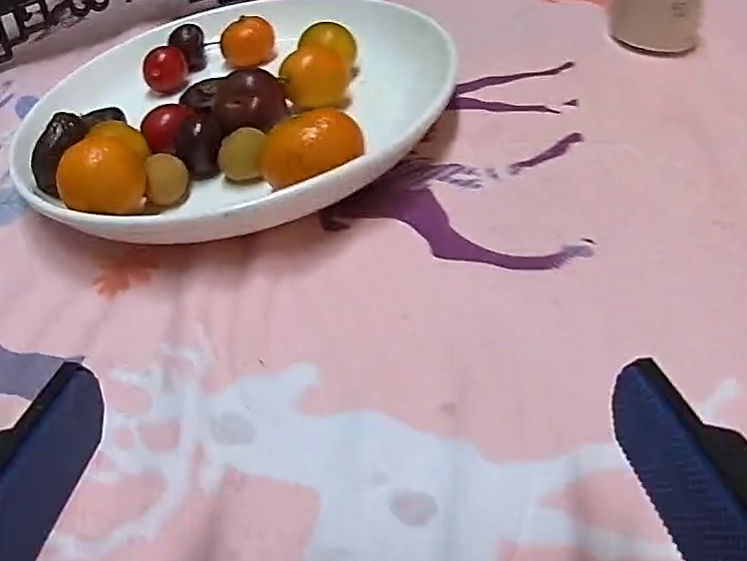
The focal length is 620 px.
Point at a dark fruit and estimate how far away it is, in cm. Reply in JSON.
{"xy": [199, 137], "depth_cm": 28.8}
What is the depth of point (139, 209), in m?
0.274
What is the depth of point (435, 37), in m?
0.342
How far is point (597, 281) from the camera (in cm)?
22.4
